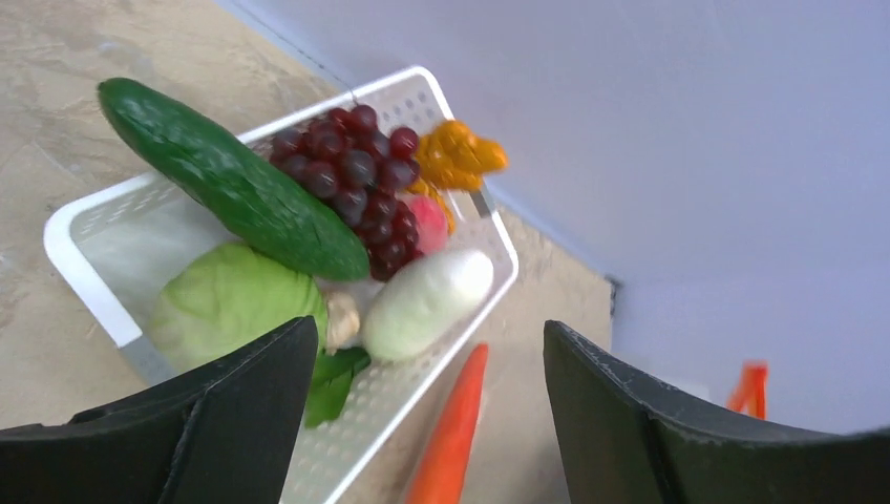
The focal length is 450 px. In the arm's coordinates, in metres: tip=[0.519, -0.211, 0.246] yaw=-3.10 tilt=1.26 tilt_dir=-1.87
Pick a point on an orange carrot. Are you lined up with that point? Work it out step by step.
Orange carrot: at (443, 459)
Spot straight below the gripper: (192, 353)
Offset right in the picture ~ 0.204 m
Offset up in the picture ~ -0.082 m
Picture right, in the arm's axes = (cos(yaw), sin(yaw)) = (cos(-3.10), sin(-3.10)) = (-0.999, -0.042)
Picture up, in the arm's axes = (-sin(yaw), cos(yaw)) = (0.042, -0.999)
Move = offset right * picture right + offset up * picture up = 0.204 * (-0.999, -0.042) + (-0.082) * (0.042, -0.999) = (-0.207, 0.073) m
Goal = tip + move = (0.519, -0.211) + (-0.207, 0.073) = (0.312, -0.138) m
Length of the move = sqrt((-0.207)**2 + 0.073**2) = 0.219 m
Lined up (within 0.02 m)? 0.219 >= 0.02, so no
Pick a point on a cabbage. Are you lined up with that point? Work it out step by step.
Cabbage: at (236, 294)
Spot straight below the gripper: (192, 353)
Offset right in the picture ~ -0.009 m (measured parallel to the ground, though from here the point appears right of the landing spot)
Offset up in the picture ~ 0.027 m
Picture right, in the arm's axes = (cos(yaw), sin(yaw)) = (cos(-3.10), sin(-3.10)) = (-0.999, -0.042)
Picture up, in the arm's axes = (-sin(yaw), cos(yaw)) = (0.042, -0.999)
Move = offset right * picture right + offset up * picture up = -0.009 * (-0.999, -0.042) + 0.027 * (0.042, -0.999) = (0.010, -0.027) m
Goal = tip + move = (0.519, -0.211) + (0.010, -0.027) = (0.529, -0.238) m
Length of the move = sqrt(0.010**2 + (-0.027)**2) = 0.029 m
Lined up (within 0.02 m)? 0.029 >= 0.02, so no
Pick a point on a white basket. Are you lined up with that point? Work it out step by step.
White basket: at (125, 236)
Spot straight below the gripper: (192, 353)
Offset right in the picture ~ -0.051 m
Offset up in the picture ~ 0.067 m
Picture right, in the arm's axes = (cos(yaw), sin(yaw)) = (cos(-3.10), sin(-3.10)) = (-0.999, -0.042)
Picture up, in the arm's axes = (-sin(yaw), cos(yaw)) = (0.042, -0.999)
Move = offset right * picture right + offset up * picture up = -0.051 * (-0.999, -0.042) + 0.067 * (0.042, -0.999) = (0.054, -0.065) m
Goal = tip + move = (0.519, -0.211) + (0.054, -0.065) = (0.573, -0.276) m
Length of the move = sqrt(0.054**2 + (-0.065)**2) = 0.085 m
Lined up (within 0.02 m)? 0.085 >= 0.02, so no
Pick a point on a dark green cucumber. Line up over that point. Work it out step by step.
Dark green cucumber: at (260, 204)
Spot straight below the gripper: (192, 353)
Offset right in the picture ~ -0.016 m (measured parallel to the ground, though from here the point appears right of the landing spot)
Offset up in the picture ~ 0.068 m
Picture right, in the arm's axes = (cos(yaw), sin(yaw)) = (cos(-3.10), sin(-3.10)) = (-0.999, -0.042)
Picture up, in the arm's axes = (-sin(yaw), cos(yaw)) = (0.042, -0.999)
Move = offset right * picture right + offset up * picture up = -0.016 * (-0.999, -0.042) + 0.068 * (0.042, -0.999) = (0.019, -0.067) m
Goal = tip + move = (0.519, -0.211) + (0.019, -0.067) = (0.538, -0.278) m
Length of the move = sqrt(0.019**2 + (-0.067)**2) = 0.070 m
Lined up before the move (within 0.02 m)? 0.070 >= 0.02, so no
